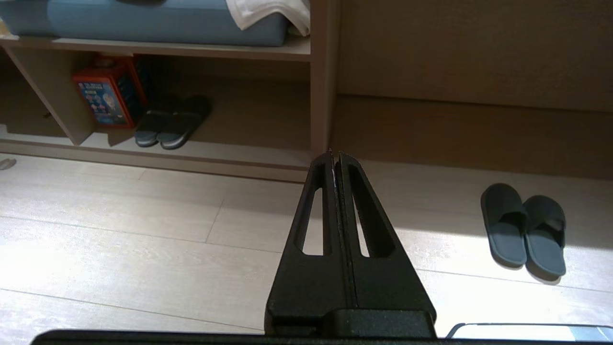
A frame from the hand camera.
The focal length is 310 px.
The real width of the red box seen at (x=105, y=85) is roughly 0.16 m.
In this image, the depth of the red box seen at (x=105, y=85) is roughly 0.98 m.
